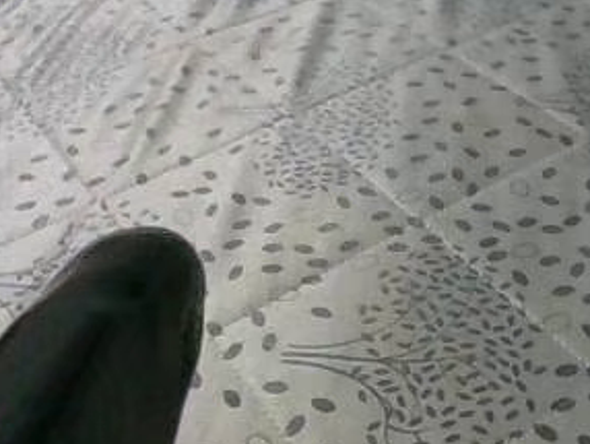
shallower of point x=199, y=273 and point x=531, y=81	point x=199, y=273
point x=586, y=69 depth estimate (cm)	43.4
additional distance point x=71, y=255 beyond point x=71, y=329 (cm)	30.2
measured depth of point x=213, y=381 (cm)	31.5
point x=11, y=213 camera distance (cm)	40.6
